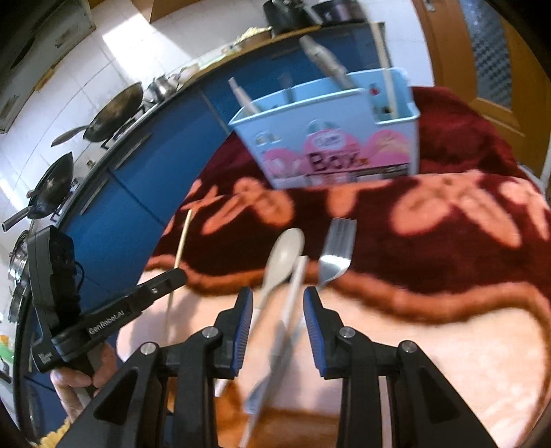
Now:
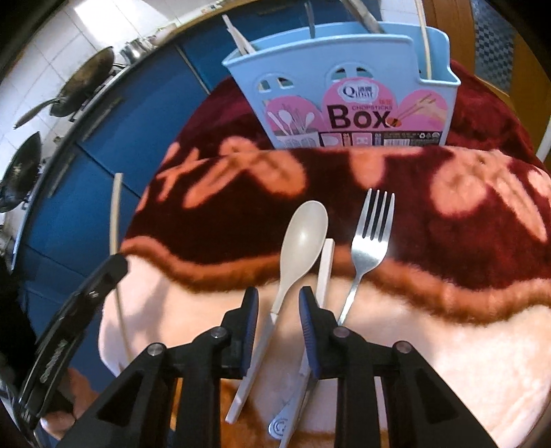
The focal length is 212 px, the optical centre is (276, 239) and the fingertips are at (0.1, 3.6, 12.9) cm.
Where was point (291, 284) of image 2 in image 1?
[269, 290]
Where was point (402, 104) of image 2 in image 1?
[367, 145]
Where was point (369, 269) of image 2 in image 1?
[330, 278]
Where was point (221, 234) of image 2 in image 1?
[228, 254]
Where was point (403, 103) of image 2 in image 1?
[368, 145]
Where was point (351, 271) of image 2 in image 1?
[316, 280]
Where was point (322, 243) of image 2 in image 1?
[297, 259]
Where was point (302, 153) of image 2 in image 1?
[294, 192]
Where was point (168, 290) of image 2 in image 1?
[184, 294]
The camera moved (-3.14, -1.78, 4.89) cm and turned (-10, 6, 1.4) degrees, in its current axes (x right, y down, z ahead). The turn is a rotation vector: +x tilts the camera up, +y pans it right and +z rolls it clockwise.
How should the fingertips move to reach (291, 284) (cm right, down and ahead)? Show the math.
Match in image 1: (269, 290)
Lens distortion: small
With the camera's turn undone = (269, 290) rotated by (10, -6, -1.4) degrees = (248, 253)
Disparity in x = 248 - 291 = -43 px
Pixels from centre = 248 - 276 = -28 px
Depth = (focal length * move right - pixels from centre * move ahead) / disparity = (212 * (-3.14) - (-28) * 4.89) / (-43) = (-665.68 - (-136.92)) / (-43) = -528.76 / (-43) = 12.3 cm
Right of the camera = (x - centre x) * depth / focal length = (291 - 276) * 12.3 / 212 = 0.9 cm
Down from the camera = (y - centre y) * depth / focal length = (284 - 239) * 12.3 / 212 = 2.6 cm
Offset = (right, down, depth) - fingertips = (0.9, 2.6, 12.3) - (0.1, 3.6, 12.9) = (0.8, -1.0, -0.6) cm
Would closing now pinch that exact spot? maybe
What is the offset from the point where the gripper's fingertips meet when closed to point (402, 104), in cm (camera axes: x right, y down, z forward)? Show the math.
Match in image 1: (367, 145)
Lens distortion: too large to triangulate
Depth by eye ~ 11.9 cm
Right of the camera ~ 9.9 cm
Down from the camera ~ -10.6 cm
Offset = (right, down, depth) - fingertips = (9.9, -10.6, 11.9) - (0.1, 3.6, 12.9) = (9.8, -14.2, -1.0) cm
Would closing now pinch that exact spot? no
